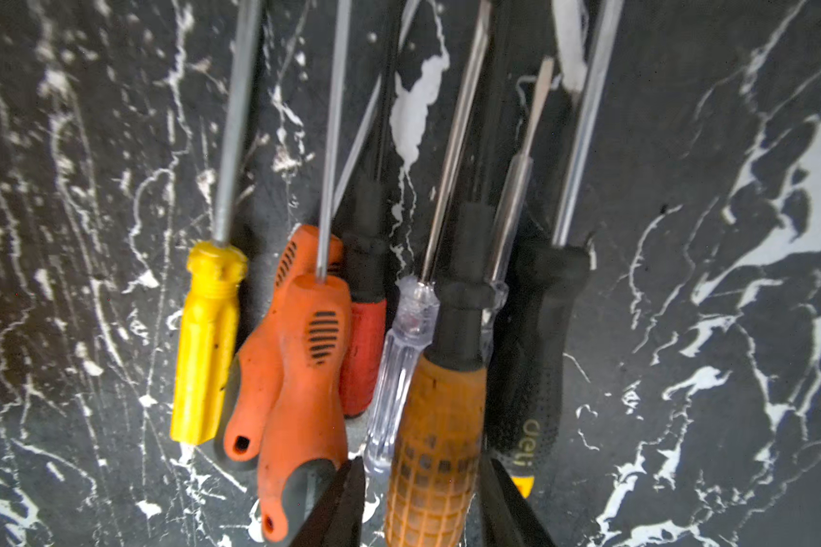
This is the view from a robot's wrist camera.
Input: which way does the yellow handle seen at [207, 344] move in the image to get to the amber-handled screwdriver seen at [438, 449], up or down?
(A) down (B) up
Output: (A) down
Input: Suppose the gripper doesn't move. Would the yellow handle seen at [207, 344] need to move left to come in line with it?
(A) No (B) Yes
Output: (A) No
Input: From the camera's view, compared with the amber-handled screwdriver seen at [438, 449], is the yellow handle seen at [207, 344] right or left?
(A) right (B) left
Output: (B) left
